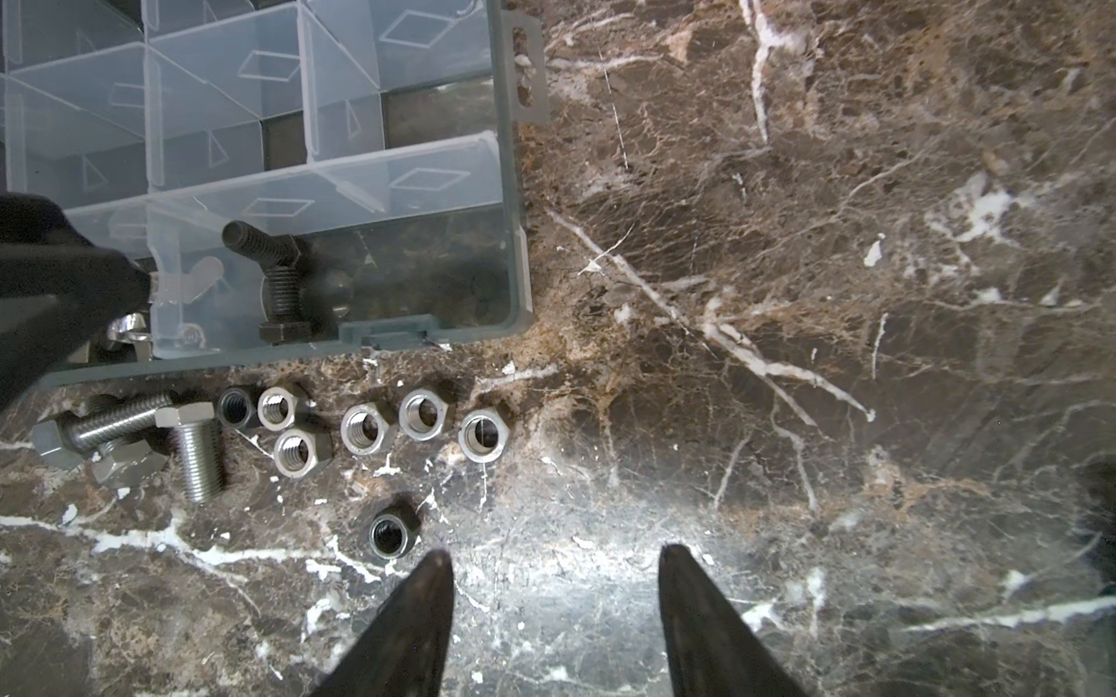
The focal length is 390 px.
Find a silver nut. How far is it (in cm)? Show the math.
Location: (366, 422)
Endpoints: (340, 432), (396, 425)
Size in the image = √((396 - 340)² + (432 - 425)²) = 56 px
Physical size ≈ 2.8 cm
Depth = focal length · physical size / size in the image = 390 · 2.8 / 56 = 19.5 cm
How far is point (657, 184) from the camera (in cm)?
18.9
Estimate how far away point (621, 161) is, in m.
0.192
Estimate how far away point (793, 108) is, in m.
0.182
